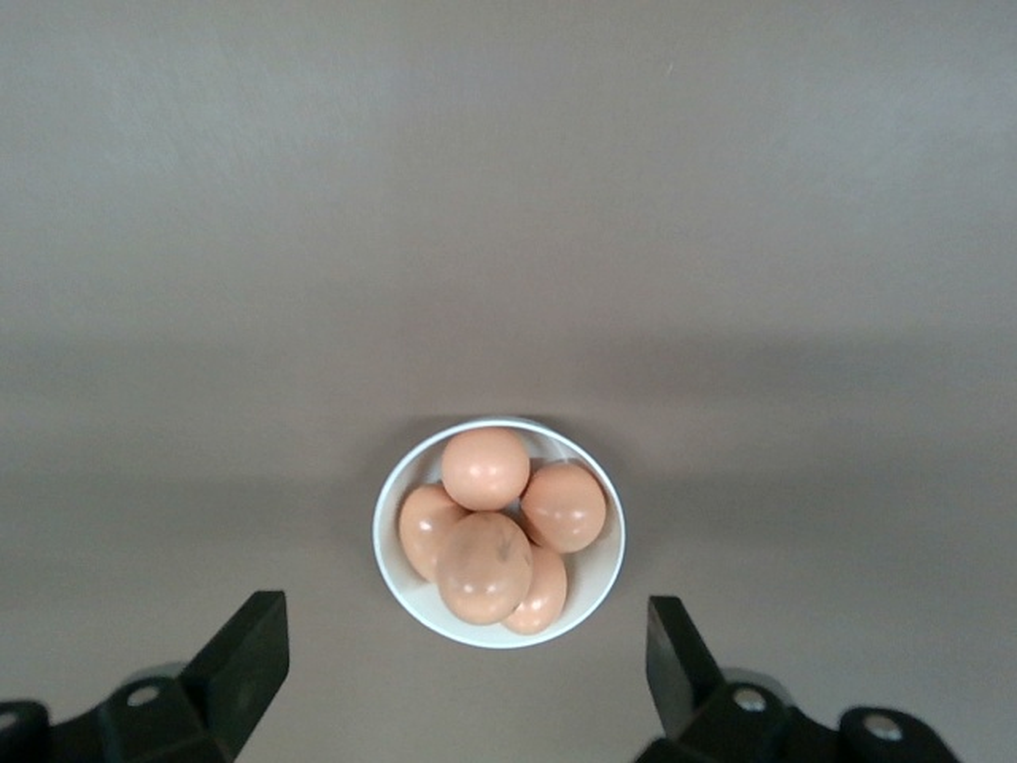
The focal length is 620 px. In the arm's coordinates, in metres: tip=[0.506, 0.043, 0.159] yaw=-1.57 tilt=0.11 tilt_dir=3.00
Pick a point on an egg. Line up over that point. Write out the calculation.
Egg: pixel (485, 560)
Where the gripper would land: (489, 461)
Gap right in the picture ≈ -0.001 m
Gap up in the picture ≈ -0.033 m
Picture right, in the arm's axes = (cos(yaw), sin(yaw)) = (cos(-1.57), sin(-1.57)) = (0.001, -1.000)
Picture up, in the arm's axes = (-sin(yaw), cos(yaw)) = (1.000, 0.001)
Move = gap right × picture right + gap up × picture up = -0.001 × (0.001, -1.000) + (-0.033) × (1.000, 0.001) = (-0.033, 0.001) m
New position = tip + move = (0.506, 0.043) + (-0.033, 0.001) = (0.473, 0.044) m
Distance to move = √((-0.033)² + 0.001²) = 0.033 m
Lined up before moving (within 0.02 m)? 0.033 ≥ 0.02, so no
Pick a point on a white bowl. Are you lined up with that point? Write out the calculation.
White bowl: pixel (591, 568)
Where the gripper would land: (489, 461)
Gap right in the picture ≈ 0.049 m
Gap up in the picture ≈ -0.064 m
Picture right, in the arm's axes = (cos(yaw), sin(yaw)) = (cos(-1.57), sin(-1.57)) = (0.001, -1.000)
Picture up, in the arm's axes = (-sin(yaw), cos(yaw)) = (1.000, 0.001)
Move = gap right × picture right + gap up × picture up = 0.049 × (0.001, -1.000) + (-0.064) × (1.000, 0.001) = (-0.064, -0.049) m
New position = tip + move = (0.506, 0.043) + (-0.064, -0.049) = (0.442, -0.006) m
Distance to move = √((-0.064)² + (-0.049)²) = 0.081 m
Lined up (within 0.02 m)? 0.081 ≥ 0.02, so no
